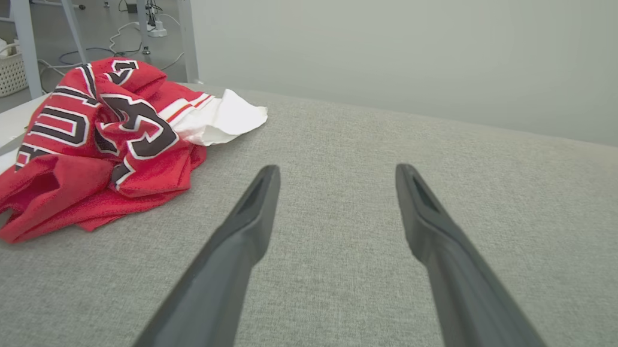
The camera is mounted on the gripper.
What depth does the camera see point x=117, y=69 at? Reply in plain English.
Approximately 27.2 cm.
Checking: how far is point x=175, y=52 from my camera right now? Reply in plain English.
About 150.4 cm from the camera.
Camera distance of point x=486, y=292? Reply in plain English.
About 6.1 cm.
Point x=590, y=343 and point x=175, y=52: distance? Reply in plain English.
About 175.8 cm, straight-line.
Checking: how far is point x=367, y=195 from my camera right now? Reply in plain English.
Maybe 27.4 cm.
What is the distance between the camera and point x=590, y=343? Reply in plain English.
Point x=590, y=343 sits about 18.7 cm away.
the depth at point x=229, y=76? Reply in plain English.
Approximately 69.2 cm.
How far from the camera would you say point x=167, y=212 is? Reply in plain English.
About 24.3 cm from the camera.
